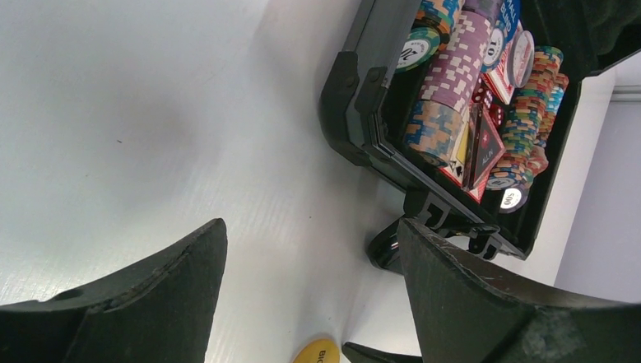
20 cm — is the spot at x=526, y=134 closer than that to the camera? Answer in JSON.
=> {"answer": false}
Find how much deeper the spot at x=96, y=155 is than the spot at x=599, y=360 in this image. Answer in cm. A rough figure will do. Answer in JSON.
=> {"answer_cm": 9}
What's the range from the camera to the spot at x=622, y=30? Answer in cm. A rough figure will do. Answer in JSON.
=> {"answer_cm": 37}
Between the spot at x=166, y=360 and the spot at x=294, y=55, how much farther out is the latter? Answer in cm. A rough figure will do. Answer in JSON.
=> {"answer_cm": 10}
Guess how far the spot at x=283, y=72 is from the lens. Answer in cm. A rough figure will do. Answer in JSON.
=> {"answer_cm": 19}
